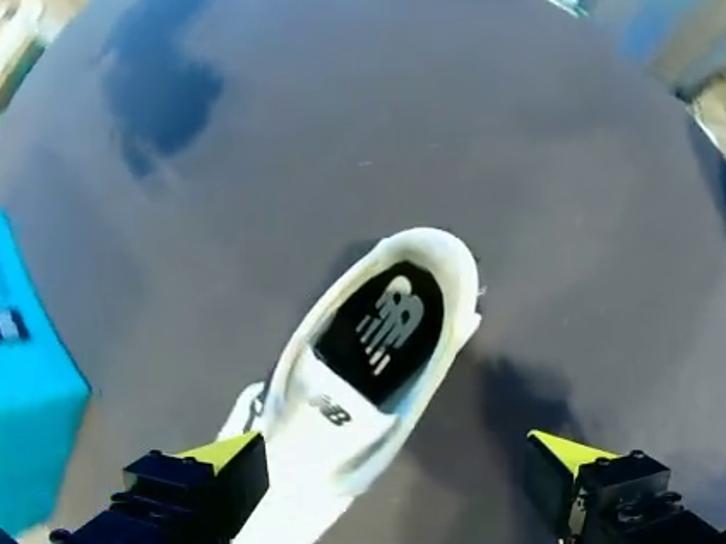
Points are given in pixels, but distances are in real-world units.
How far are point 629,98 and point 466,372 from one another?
12.52 inches

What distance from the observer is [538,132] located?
10.53 inches

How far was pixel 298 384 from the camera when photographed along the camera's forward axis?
16.8cm

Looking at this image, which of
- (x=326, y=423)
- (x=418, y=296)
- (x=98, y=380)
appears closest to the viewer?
(x=326, y=423)

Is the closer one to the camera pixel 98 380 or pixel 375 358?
pixel 375 358

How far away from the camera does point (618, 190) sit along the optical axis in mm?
253

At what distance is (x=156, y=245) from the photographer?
0.965 ft

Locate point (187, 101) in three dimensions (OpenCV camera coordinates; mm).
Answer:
(-183, -177, 313)

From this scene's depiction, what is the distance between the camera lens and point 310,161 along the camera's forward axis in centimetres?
28.5

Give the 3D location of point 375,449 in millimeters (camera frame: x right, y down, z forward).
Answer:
(5, 86, 161)

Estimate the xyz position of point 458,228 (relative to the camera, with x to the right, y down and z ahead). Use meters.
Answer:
(0.071, -0.033, 0.265)

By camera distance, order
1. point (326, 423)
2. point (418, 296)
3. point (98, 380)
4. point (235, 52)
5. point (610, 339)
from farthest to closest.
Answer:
point (235, 52), point (98, 380), point (610, 339), point (418, 296), point (326, 423)

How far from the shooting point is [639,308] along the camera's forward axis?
23.8 centimetres

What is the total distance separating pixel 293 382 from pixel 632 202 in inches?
12.00

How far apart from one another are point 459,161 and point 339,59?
0.15 m

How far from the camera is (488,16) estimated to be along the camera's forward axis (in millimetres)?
289

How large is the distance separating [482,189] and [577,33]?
239 mm

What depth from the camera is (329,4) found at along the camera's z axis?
311 millimetres

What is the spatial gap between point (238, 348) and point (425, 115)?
24.2 centimetres

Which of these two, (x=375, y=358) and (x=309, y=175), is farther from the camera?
(x=309, y=175)

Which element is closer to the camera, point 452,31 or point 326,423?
point 326,423

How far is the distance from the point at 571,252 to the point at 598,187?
2.68 inches

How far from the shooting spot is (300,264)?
27.5 centimetres
